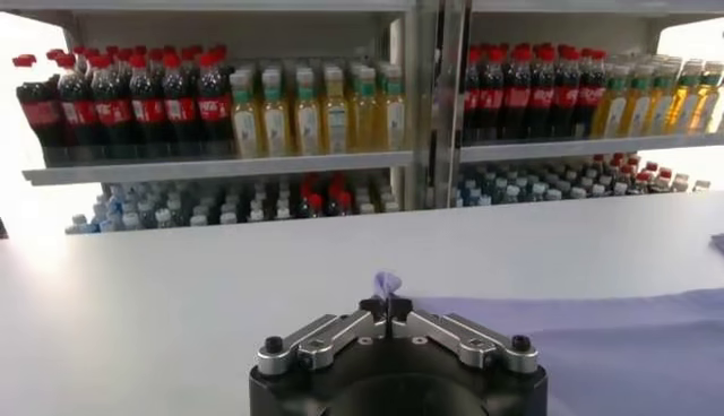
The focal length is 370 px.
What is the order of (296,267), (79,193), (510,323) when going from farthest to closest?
(79,193), (296,267), (510,323)

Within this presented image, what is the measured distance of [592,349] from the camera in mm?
252

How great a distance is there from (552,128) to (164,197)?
3.520ft

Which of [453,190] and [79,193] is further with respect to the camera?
[79,193]

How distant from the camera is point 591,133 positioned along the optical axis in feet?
3.414

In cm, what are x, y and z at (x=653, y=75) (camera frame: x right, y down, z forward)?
(79.9, -38.0, 101.3)

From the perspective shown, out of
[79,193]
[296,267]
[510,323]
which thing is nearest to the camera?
[510,323]

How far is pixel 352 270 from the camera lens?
32.0 centimetres

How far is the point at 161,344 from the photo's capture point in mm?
244

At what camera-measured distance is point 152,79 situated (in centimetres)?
80.7

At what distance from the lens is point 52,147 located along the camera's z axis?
0.828 metres

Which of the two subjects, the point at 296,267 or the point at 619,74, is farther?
the point at 619,74

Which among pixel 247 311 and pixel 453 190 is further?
pixel 453 190

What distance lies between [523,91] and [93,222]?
1168mm

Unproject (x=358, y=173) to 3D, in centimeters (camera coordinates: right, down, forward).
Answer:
(-1.1, -12.5, 116.0)

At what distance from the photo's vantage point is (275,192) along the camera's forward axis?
1.097m

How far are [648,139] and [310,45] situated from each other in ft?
3.310

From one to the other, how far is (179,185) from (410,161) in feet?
2.166

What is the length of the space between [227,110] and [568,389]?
83.5 cm

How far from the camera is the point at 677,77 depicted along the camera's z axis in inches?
39.67

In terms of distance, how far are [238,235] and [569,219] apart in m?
0.354

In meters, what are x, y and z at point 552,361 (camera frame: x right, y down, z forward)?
(0.127, 0.098, 0.247)

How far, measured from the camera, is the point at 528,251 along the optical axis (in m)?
0.347
